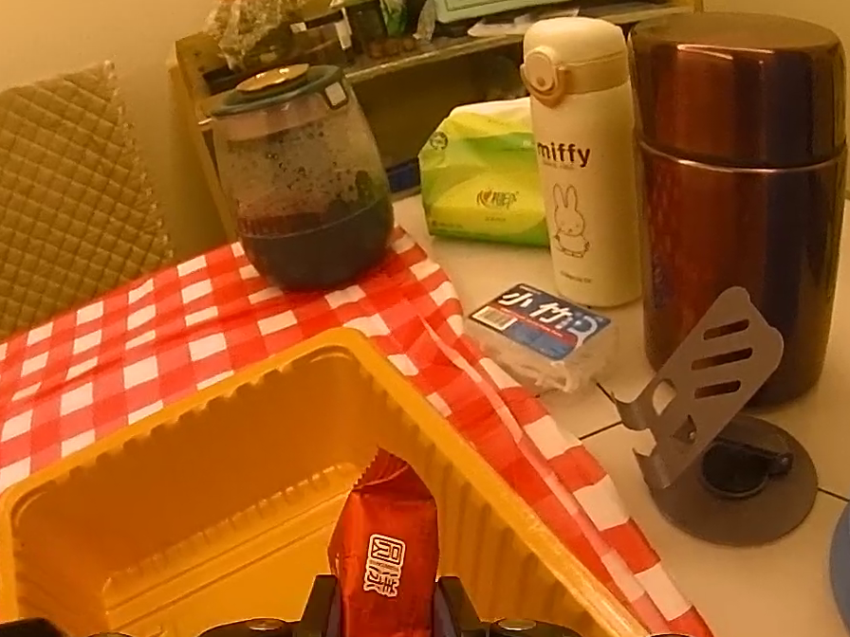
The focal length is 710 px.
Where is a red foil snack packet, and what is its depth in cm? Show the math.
Pixel: (385, 544)
Edge pixels: (332, 569), (436, 569)
Apparent span = 436 - 332 = 104 px
True span ≈ 2.0 cm
Depth = focal length × true span / apparent span = 710 × 2.0 / 104 = 13.7 cm
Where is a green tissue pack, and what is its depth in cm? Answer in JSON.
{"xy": [480, 180], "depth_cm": 53.1}
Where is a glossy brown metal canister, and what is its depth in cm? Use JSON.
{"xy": [738, 99], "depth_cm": 25.9}
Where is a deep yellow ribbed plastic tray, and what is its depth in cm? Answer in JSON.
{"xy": [195, 518], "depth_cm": 36.9}
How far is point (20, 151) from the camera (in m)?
1.024
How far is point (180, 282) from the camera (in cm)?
62.6
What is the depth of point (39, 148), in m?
1.033
